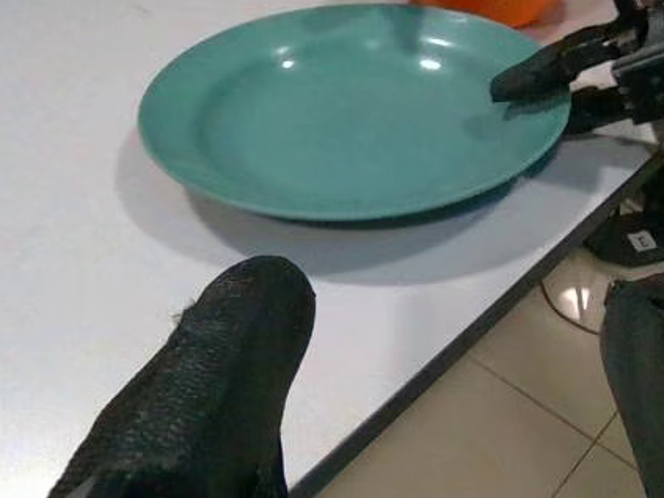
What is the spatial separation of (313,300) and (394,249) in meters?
0.19

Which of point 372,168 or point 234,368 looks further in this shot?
point 372,168

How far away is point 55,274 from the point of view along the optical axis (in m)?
0.31

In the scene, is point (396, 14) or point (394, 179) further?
point (396, 14)

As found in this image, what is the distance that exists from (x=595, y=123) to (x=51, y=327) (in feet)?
0.93

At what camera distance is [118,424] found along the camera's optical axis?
64 millimetres

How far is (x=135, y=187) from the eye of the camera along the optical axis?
0.34 metres

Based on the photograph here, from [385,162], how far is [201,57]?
0.15 metres

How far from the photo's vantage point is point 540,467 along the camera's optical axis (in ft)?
2.90

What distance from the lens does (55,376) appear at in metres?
0.26

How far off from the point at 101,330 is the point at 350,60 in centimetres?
23.5

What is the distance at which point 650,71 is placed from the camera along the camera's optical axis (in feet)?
0.94

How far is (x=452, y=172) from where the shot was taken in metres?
0.33

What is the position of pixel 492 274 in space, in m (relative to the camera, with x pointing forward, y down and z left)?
(0.277, 0.011, -0.071)

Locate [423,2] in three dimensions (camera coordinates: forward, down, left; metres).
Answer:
(0.440, -0.172, -0.064)

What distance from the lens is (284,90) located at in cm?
40.0

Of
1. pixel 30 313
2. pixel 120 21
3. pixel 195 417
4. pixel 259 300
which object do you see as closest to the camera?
pixel 195 417

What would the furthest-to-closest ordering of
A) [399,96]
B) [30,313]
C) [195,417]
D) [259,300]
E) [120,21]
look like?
[120,21] > [399,96] > [30,313] > [259,300] > [195,417]

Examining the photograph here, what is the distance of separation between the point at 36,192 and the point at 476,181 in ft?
0.76

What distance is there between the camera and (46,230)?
1.084 feet

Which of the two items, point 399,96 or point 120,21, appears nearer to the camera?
point 399,96

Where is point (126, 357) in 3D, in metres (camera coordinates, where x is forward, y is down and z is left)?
(0.265, 0.043, 0.081)

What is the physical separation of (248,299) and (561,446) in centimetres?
92.7
